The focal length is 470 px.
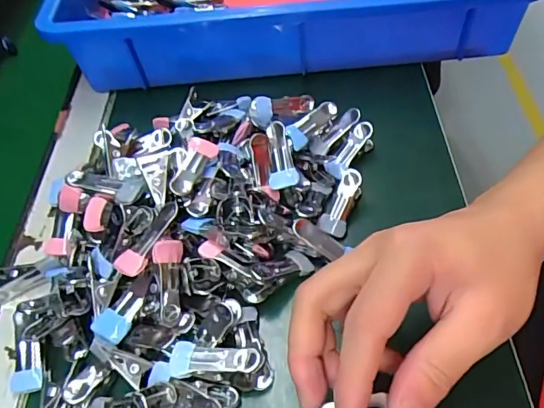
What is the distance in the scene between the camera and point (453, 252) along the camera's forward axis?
0.203m

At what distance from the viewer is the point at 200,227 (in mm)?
318

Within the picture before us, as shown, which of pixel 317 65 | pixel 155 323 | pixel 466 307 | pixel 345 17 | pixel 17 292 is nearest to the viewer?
pixel 466 307

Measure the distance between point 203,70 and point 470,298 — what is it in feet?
1.094

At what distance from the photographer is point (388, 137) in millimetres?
404

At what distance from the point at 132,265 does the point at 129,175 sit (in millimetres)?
81

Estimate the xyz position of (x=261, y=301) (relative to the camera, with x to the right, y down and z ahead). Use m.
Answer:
(-0.007, 0.064, 0.312)

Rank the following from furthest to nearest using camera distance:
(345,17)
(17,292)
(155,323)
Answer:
1. (345,17)
2. (17,292)
3. (155,323)

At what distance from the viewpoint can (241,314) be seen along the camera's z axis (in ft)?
1.008

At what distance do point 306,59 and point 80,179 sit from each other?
22.8cm

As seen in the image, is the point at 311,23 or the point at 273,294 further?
the point at 311,23

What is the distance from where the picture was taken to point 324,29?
405mm

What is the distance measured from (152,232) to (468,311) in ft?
0.629

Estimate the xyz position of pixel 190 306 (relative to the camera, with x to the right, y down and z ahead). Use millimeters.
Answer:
(-52, 65, 305)

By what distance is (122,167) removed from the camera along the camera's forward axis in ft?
1.141

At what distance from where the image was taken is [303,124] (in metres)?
0.392

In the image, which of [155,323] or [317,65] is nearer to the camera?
[155,323]

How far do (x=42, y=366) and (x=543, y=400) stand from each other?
39.1 centimetres

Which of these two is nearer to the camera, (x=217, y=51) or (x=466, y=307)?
(x=466, y=307)

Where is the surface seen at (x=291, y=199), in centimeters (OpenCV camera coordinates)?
(1.6, -0.3, 36.7)

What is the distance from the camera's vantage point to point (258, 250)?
323mm

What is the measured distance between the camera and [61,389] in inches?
11.18

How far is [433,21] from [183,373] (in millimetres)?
340
